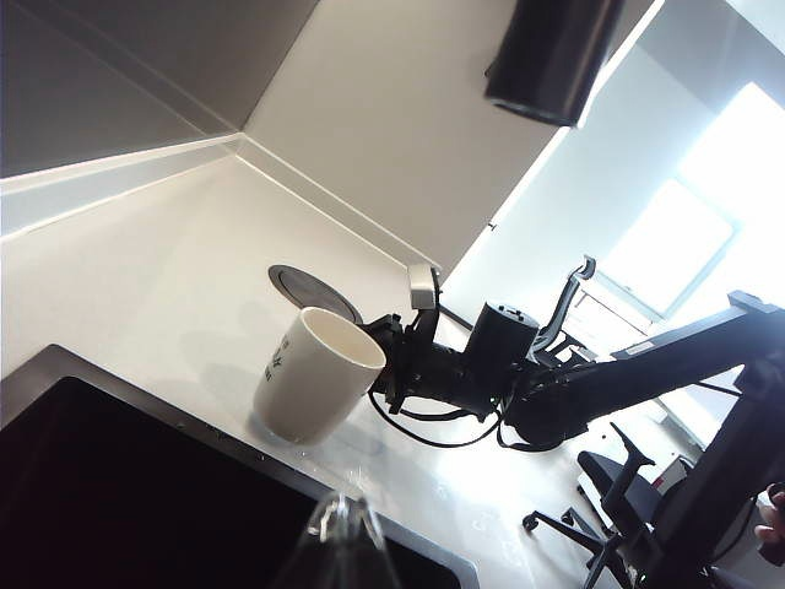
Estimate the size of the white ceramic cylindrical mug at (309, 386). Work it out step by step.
Actual size: about 11.9 cm
Edge pixels: (278, 435), (352, 322)
Size in the image = sqrt((352 - 278)^2 + (435 - 322)^2) = 135 px
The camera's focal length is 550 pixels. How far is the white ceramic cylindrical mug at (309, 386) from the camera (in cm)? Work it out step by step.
Depth = focal length * actual size / size in the image = 550 * 11.9 / 135 = 48.5 cm
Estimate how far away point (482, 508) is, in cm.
61.9
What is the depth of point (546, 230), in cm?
372.3
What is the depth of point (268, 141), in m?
1.304
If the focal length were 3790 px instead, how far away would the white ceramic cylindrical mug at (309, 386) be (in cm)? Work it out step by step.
Depth = focal length * actual size / size in the image = 3790 * 11.9 / 135 = 334.1 cm
